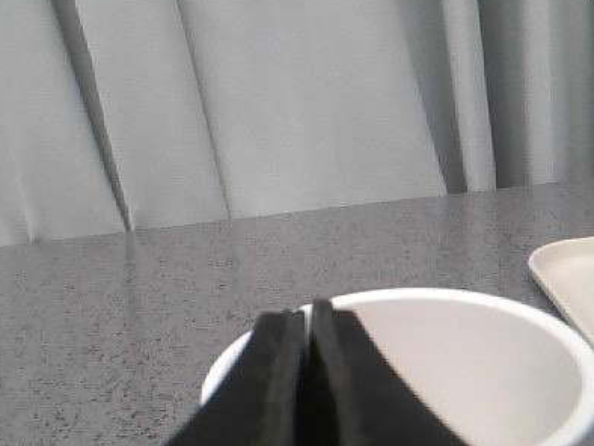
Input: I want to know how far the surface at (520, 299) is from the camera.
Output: Roughly 0.420 m from the viewpoint.
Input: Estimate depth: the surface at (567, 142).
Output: Close to 0.652 m.
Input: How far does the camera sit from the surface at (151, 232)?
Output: It's about 0.640 m away.
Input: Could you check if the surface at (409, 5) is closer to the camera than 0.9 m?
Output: Yes
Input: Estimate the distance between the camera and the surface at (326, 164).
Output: The surface at (326, 164) sits about 0.638 m away.
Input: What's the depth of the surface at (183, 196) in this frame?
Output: Its depth is about 0.642 m.
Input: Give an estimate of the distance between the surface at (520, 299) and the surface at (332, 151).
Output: The distance is about 0.257 m.
